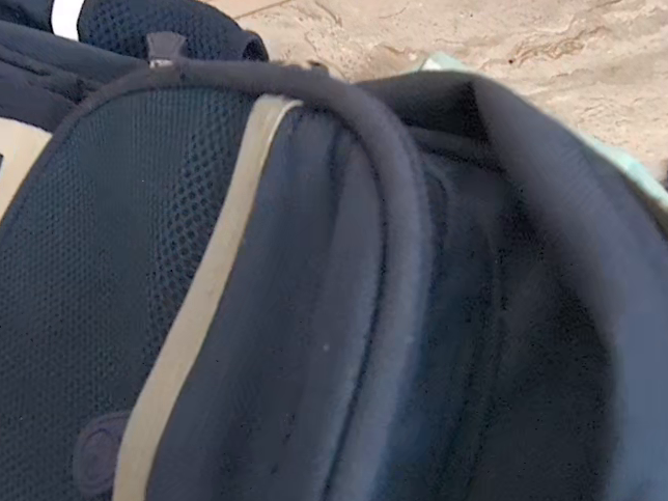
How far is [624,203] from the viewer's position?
0.10m

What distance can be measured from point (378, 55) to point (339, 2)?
0.05 m

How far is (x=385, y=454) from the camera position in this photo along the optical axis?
88mm

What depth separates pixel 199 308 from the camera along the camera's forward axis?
12.3 cm

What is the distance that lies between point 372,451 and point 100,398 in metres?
0.07

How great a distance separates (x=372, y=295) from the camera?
0.10m

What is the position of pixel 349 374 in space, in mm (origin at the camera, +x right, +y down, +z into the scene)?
(2, 16, 90)

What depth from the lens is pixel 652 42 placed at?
19.76 inches

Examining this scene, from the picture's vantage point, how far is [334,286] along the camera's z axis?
3.91 inches

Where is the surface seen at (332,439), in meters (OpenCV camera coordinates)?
(-0.001, 0.023, 0.087)

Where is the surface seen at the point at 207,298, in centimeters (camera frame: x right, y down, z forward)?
(-2.3, 0.9, 12.3)

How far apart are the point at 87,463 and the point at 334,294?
0.07 m

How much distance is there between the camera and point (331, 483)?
0.09 metres

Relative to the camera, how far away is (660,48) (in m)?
0.50

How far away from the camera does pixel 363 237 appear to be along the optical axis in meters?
0.10
